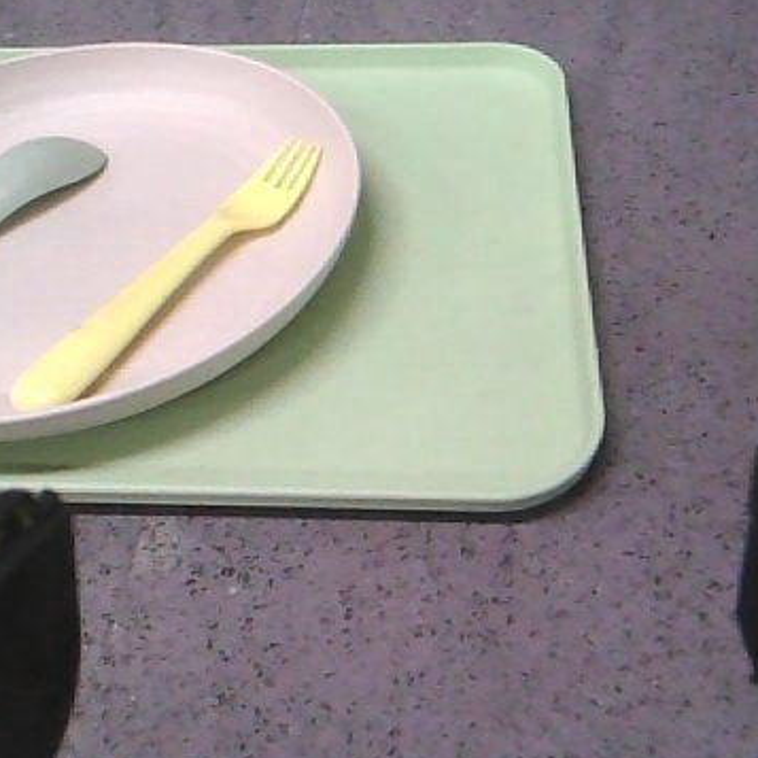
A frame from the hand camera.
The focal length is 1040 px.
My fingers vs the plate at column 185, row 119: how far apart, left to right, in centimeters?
9.1 centimeters to the left, roughly.
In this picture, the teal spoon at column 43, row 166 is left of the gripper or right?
Going by the photo, left.
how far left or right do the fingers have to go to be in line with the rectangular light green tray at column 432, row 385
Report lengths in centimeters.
Close to 1.3 centimeters to the right.
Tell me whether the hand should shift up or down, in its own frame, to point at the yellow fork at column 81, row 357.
Shift down.
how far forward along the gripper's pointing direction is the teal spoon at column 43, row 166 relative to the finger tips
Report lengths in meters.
Something like 0.311 meters.
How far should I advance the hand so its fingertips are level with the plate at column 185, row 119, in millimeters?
I'd say 354 millimeters.
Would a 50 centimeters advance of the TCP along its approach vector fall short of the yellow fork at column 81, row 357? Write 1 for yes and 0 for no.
0
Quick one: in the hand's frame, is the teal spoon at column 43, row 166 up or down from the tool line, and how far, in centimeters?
It's 3.8 centimeters down.
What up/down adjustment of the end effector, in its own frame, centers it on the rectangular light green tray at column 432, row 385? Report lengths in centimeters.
It's 8.6 centimeters down.
